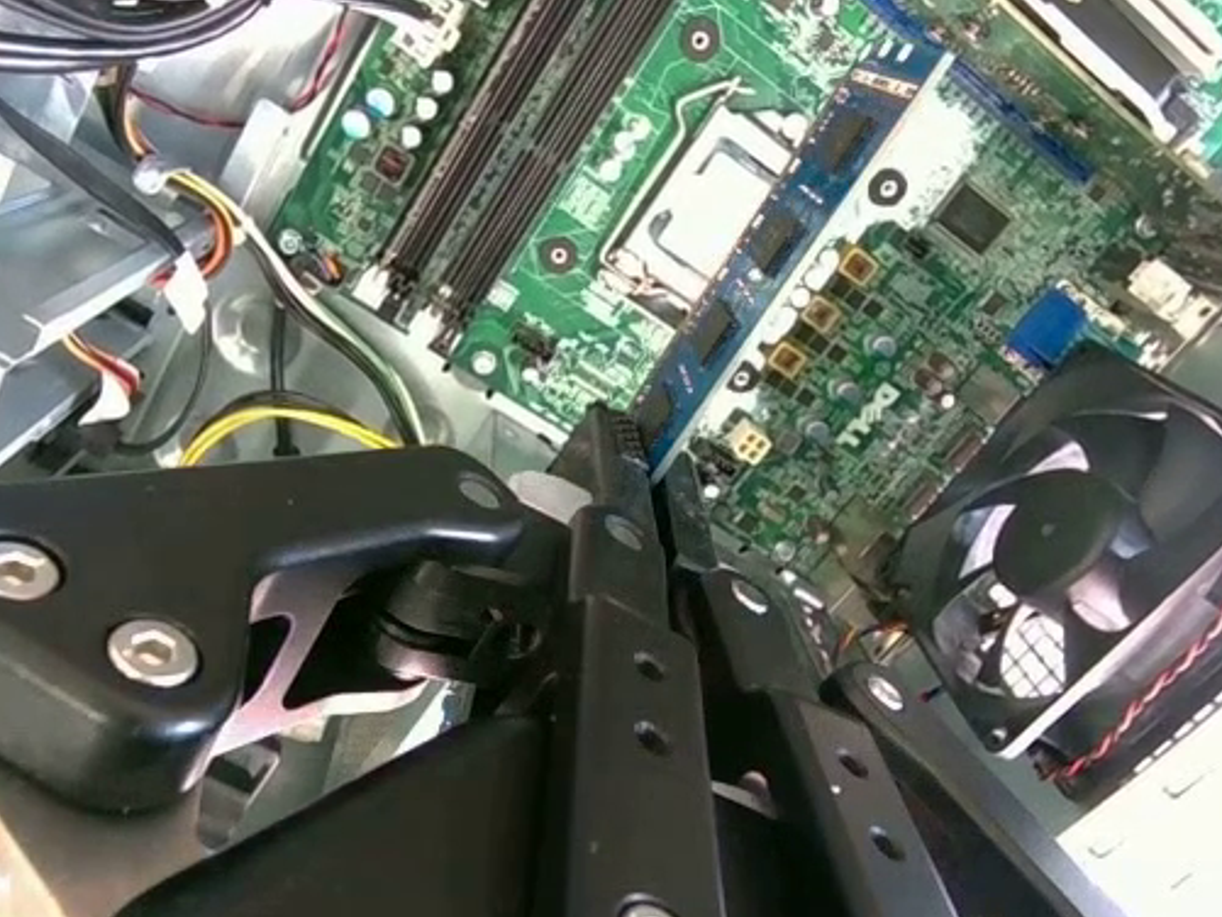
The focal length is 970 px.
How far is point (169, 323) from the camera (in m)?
0.32
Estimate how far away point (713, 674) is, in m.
0.11
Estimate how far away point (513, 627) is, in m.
0.12
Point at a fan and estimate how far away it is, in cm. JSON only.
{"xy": [1074, 557], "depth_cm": 24.0}
